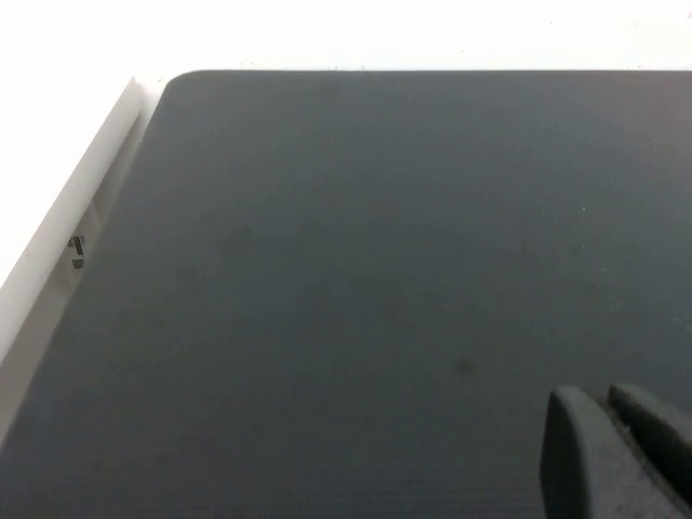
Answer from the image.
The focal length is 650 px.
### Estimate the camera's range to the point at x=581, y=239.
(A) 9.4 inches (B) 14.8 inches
B

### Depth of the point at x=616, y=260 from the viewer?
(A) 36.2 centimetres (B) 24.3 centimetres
A

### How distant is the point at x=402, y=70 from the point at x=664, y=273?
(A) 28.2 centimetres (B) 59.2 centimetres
A

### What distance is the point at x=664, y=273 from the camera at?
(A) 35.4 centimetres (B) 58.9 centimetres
A

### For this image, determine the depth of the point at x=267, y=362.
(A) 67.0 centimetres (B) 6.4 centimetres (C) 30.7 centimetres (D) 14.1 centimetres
C

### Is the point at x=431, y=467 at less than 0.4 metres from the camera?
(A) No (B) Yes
B

